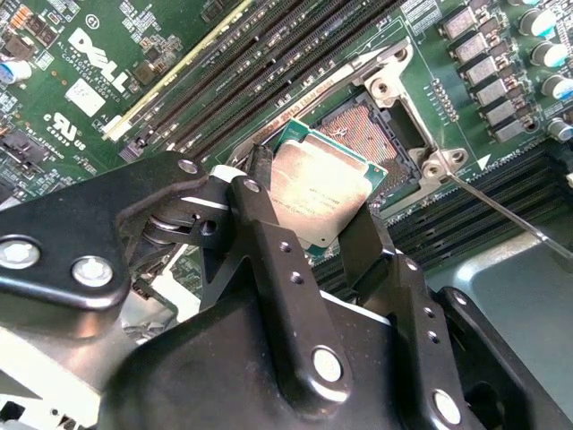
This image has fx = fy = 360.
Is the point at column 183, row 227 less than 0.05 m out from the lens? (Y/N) N.
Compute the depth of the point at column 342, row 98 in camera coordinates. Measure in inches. 6 in.
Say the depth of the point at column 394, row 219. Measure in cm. 18 cm.
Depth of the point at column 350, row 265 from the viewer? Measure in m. 0.14 m.
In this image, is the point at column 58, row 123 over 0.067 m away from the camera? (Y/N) Y.
